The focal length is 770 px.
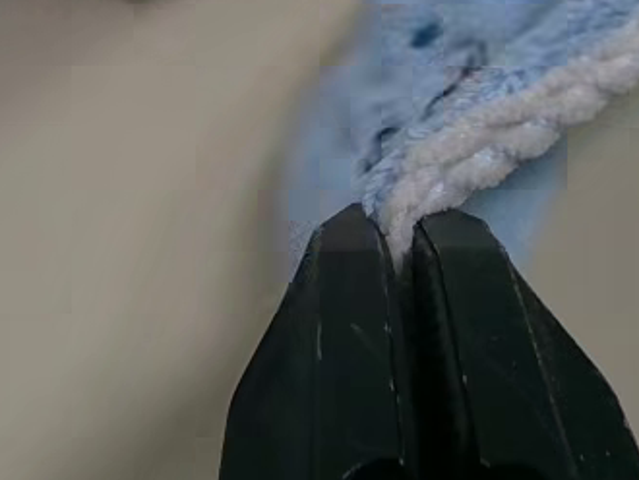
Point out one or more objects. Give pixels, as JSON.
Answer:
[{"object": "towel", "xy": [426, 37]}]

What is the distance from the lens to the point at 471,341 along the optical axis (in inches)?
2.75

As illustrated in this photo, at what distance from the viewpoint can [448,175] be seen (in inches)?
3.83

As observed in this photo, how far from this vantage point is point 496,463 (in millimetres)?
61

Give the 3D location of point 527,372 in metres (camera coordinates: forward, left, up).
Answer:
(0.067, -0.018, -0.011)

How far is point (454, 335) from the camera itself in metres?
0.070

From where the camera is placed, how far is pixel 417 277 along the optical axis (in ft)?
0.270

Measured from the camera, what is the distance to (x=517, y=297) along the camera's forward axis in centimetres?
7.4

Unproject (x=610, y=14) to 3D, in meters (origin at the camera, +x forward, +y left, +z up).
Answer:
(0.103, -0.040, 0.031)

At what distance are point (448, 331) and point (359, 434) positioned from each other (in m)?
0.014

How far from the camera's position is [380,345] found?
0.226 ft

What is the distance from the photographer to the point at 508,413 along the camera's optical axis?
0.210 feet
